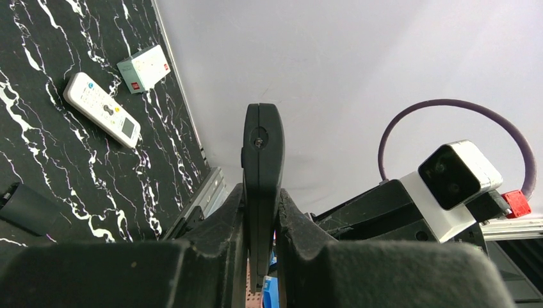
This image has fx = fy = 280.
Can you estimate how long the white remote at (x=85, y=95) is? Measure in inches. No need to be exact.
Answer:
About 5 inches.
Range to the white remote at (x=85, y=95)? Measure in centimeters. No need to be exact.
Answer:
The camera is 37 centimeters from the white remote at (x=85, y=95).
